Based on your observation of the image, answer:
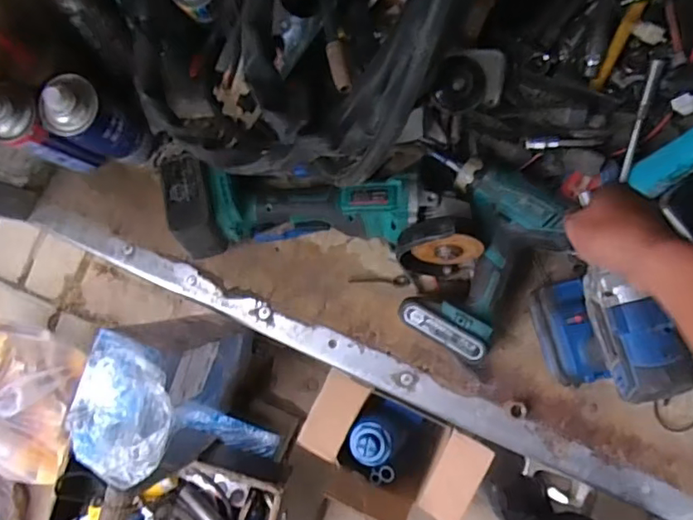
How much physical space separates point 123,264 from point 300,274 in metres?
0.235

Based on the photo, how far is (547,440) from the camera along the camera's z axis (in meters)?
0.659

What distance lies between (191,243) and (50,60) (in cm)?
24.0

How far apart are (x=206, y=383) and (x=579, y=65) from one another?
0.622 meters

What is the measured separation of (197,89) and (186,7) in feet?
0.354

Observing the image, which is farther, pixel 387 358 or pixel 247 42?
pixel 387 358

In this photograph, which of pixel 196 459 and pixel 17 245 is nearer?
pixel 196 459

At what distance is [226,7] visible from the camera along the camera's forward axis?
0.583 m

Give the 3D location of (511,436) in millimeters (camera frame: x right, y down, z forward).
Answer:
(197, 211, 667)

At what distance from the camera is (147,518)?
2.702 feet

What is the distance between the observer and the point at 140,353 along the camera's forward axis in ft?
1.951

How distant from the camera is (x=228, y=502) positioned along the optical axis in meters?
0.858

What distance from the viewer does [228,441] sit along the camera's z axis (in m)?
0.936

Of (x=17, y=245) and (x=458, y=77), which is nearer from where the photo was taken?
(x=458, y=77)

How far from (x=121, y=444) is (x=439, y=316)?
0.357 m

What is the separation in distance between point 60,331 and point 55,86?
59.8 centimetres

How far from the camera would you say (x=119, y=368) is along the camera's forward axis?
59.6 centimetres

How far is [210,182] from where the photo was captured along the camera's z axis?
63.8 cm

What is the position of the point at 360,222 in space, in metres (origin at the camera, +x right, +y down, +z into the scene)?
(0.015, -0.041, 0.613)

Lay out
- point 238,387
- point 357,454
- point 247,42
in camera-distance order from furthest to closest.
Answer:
point 238,387, point 357,454, point 247,42

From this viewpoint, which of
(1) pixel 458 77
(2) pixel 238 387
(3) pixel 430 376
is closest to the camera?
(1) pixel 458 77

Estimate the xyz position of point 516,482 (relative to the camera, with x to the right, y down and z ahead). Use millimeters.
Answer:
(266, 349, 878)

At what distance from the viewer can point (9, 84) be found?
579 mm
